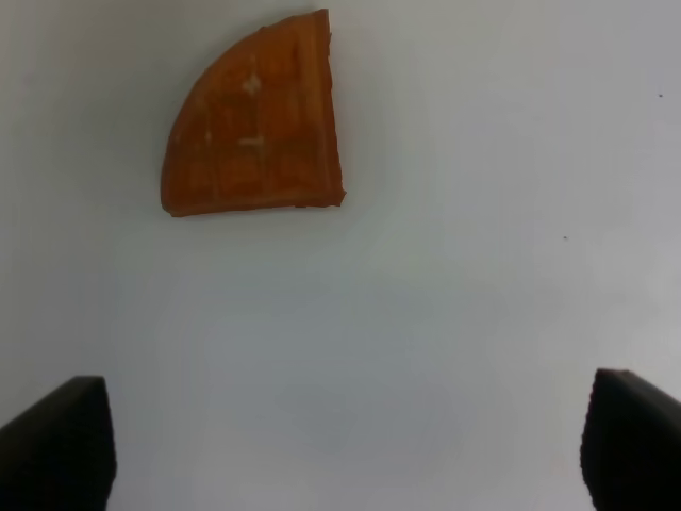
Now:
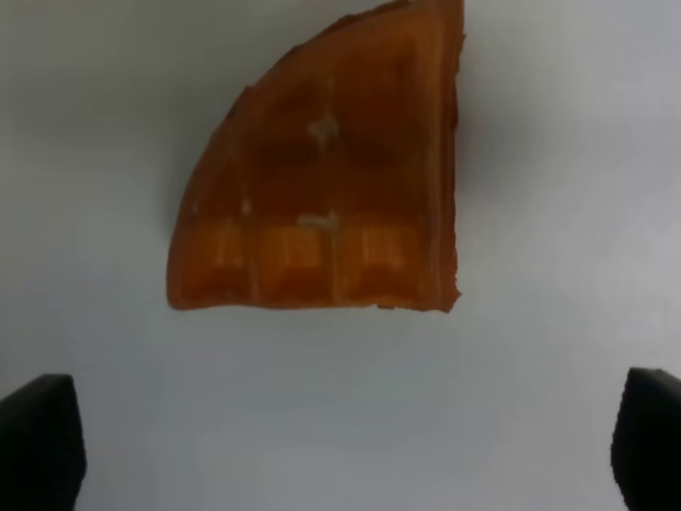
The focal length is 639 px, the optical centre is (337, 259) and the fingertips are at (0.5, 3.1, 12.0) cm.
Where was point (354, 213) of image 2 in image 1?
[273, 134]
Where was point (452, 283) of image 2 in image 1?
[340, 185]
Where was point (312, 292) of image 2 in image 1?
[250, 189]
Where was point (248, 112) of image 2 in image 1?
[209, 79]
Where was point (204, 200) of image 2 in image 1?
[183, 133]
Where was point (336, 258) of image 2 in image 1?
[264, 163]
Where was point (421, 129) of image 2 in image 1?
[308, 83]
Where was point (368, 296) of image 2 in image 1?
[285, 188]
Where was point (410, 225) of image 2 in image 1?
[306, 139]
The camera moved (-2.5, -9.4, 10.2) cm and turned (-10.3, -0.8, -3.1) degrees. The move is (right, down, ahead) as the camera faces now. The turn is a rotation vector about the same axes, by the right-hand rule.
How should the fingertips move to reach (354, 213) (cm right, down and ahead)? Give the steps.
Same point in image 1: (273, 134)
Lens distortion: small
Without the rotation = (273, 134) rotated by (10.3, 0.8, 3.1) degrees = (289, 6)
Disparity in y = 6 - 213 = -207 px
Pixels from centre = 6 - 259 = -253 px
Depth = (focal length · move down - pixels from centre · move ahead) / disparity = (639 · (-9.4) - (-253) · 10.2) / (-207) = (-6006.6 - (-2580.6)) / (-207) = -3426 / (-207) = 16.6 cm
Right of the camera = (x - centre x) · depth / focal length = (354 - 337) · 16.6 / 639 = 0.4 cm
Down from the camera = (y - centre y) · depth / focal length = (213 - 259) · 16.6 / 639 = -1.2 cm
Offset = (right, down, depth) - fingertips = (0.4, -1.2, 16.6) - (0.5, 3.1, 12.0) = (-0.1, -4.3, 4.6) cm
Between the fingers? no
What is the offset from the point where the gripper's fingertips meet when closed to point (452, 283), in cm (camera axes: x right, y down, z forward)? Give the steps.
Same point in image 1: (340, 185)
Lens distortion: small
Without the rotation = (340, 185) rotated by (10.3, 0.8, 3.1) degrees = (357, 65)
Disparity in y = 65 - 283 = -218 px
Pixels from centre = 65 - 259 = -194 px
Depth = (focal length · move down - pixels from centre · move ahead) / disparity = (639 · (-9.4) - (-194) · 10.2) / (-218) = (-6006.6 - (-1978.8)) / (-218) = -4027.8 / (-218) = 18.5 cm
Right of the camera = (x - centre x) · depth / focal length = (452 - 337) · 18.5 / 639 = 3.3 cm
Down from the camera = (y - centre y) · depth / focal length = (283 - 259) · 18.5 / 639 = 0.7 cm
Offset = (right, down, depth) - fingertips = (3.3, 0.7, 18.5) - (0.5, 3.1, 12.0) = (2.8, -2.4, 6.5) cm
Between the fingers? no
